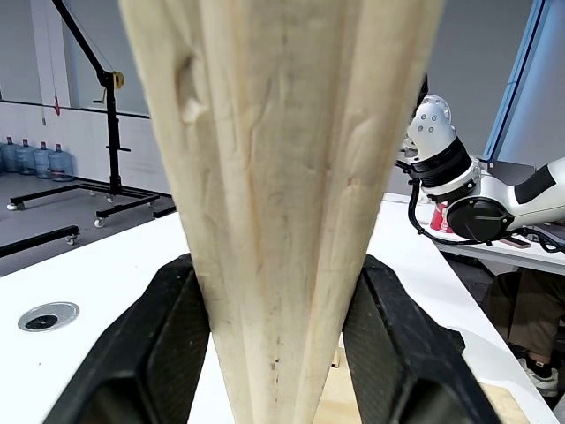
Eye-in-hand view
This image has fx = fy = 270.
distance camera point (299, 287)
approximately 2.6 in
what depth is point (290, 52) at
approximately 1.7 in
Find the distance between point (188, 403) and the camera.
approximately 2.7 in
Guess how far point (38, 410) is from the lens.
approximately 8.6 in
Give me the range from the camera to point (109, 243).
approximately 20.5 in
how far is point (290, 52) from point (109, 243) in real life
approximately 23.1 in
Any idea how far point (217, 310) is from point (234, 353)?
approximately 0.8 in
